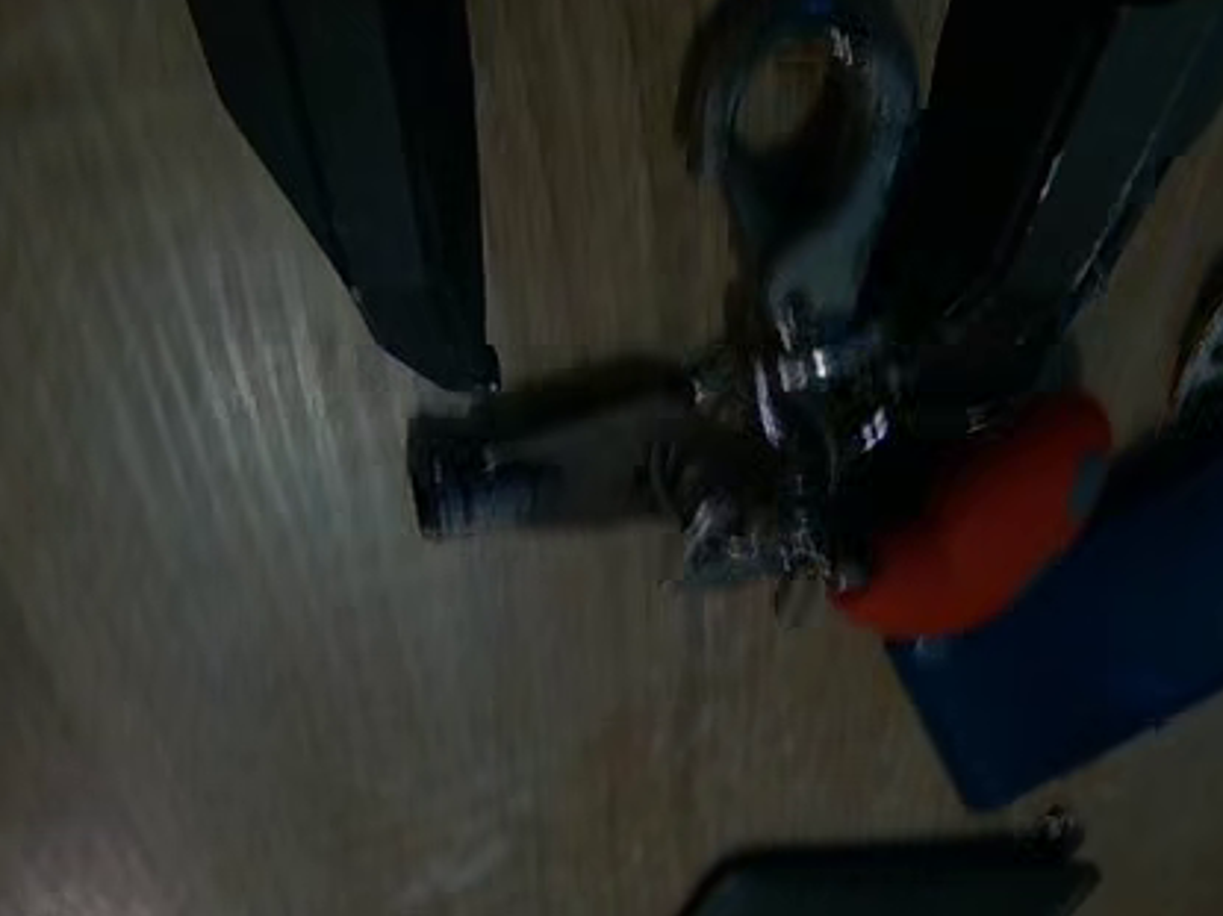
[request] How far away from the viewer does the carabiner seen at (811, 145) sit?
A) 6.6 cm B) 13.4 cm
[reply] B
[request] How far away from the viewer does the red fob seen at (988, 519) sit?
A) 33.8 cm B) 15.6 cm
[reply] B
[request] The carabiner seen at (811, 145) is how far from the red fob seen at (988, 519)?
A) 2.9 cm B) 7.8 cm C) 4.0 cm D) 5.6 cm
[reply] D
